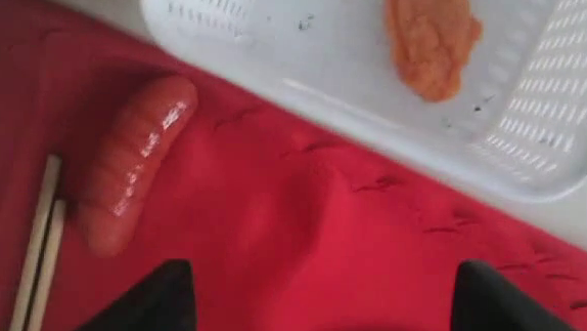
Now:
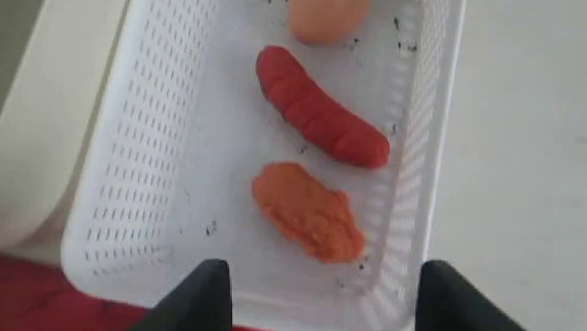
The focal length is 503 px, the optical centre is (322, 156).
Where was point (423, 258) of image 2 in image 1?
out of view
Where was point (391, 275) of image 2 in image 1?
[532, 121]
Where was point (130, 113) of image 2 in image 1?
out of view
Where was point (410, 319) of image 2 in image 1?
[582, 177]
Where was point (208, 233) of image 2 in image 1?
[300, 29]
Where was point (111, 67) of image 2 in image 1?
out of view
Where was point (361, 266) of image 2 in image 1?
[477, 108]
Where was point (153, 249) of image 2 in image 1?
[236, 31]
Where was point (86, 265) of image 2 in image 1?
[168, 19]
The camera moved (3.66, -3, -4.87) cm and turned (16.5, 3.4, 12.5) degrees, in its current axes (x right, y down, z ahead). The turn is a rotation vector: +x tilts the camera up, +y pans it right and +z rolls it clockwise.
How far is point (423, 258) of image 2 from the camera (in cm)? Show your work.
Same point in image 1: out of view, so can't triangulate
Estimated depth ≈ 20.0 cm
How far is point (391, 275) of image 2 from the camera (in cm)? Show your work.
Same point in image 1: (532, 121)
Lens distortion: small
With the camera's turn undone = (532, 121) rotated by (-16.5, -3.4, -12.5) degrees = (503, 224)
Shift in x = 503 - 391 = 112 px
Pixels from centre = 503 - 322 = 181 px
Depth = (focal length · move right - pixels from centre · move ahead) / shift = (503 · 3.66 - 181 · (-4.87)) / 112 = (1840.98 - (-881.47)) / 112 = 2722.45 / 112 = 24.3 cm
